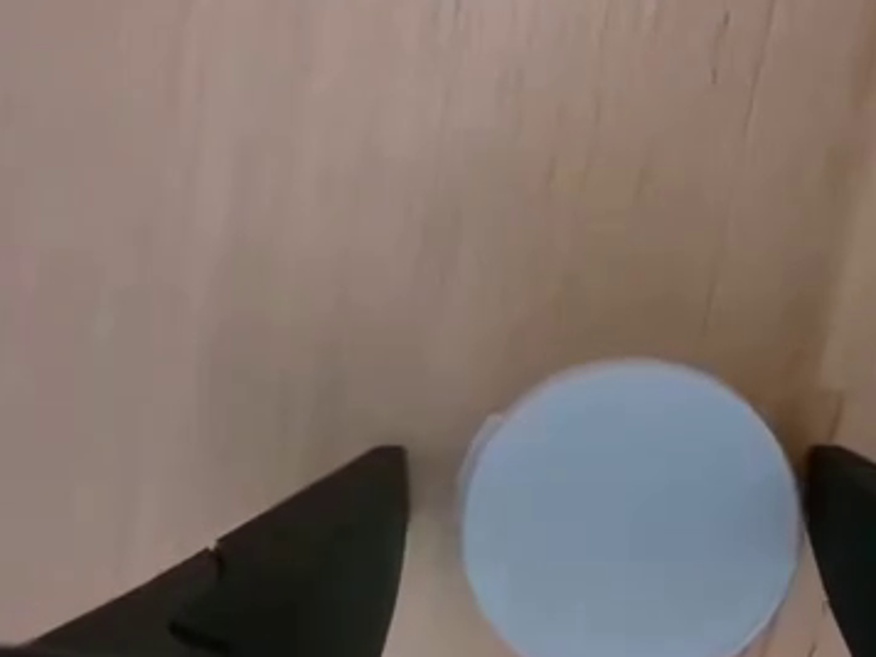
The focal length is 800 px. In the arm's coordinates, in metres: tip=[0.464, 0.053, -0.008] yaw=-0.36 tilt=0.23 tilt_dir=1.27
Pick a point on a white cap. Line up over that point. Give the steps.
White cap: pixel (626, 522)
Going straight down, the gripper lands at: (618, 473)
Offset right in the image ≈ 0.000 m
Offset up in the image ≈ 0.001 m
Image right, in the arm's axes = (cos(yaw), sin(yaw)) = (cos(-0.36), sin(-0.36)) = (0.936, -0.352)
Image up, in the arm's axes = (-sin(yaw), cos(yaw)) = (0.352, 0.936)
Move = offset right × image right + offset up × image up = 0.000 × (0.936, -0.352) + 0.001 × (0.352, 0.936) = (0.000, 0.001) m
Goal = tip + move = (0.464, 0.053) + (0.000, 0.001) = (0.464, 0.054) m
Length of the move = √(0.000² + 0.001²) = 0.001 m
Already lined up (within 0.02 m)? 0.001 < 0.02, so yes
